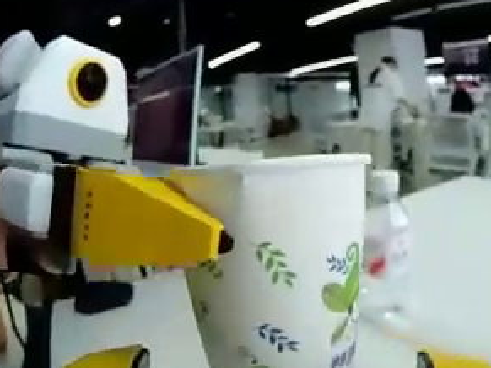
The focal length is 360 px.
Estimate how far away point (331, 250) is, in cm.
9.3
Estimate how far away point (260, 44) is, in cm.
550.4
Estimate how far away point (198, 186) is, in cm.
8.9
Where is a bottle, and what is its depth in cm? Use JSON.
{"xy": [388, 242], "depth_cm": 36.7}
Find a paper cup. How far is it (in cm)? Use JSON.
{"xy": [275, 301], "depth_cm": 9.1}
